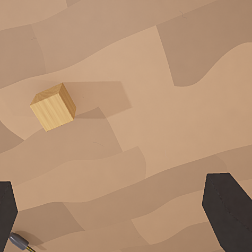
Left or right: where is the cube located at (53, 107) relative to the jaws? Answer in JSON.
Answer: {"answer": "left"}
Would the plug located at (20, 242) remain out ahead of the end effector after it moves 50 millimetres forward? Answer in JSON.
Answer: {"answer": true}
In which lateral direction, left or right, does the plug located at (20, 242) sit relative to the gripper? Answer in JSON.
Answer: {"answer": "left"}
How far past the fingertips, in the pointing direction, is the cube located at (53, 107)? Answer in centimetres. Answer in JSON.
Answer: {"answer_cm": 9.5}
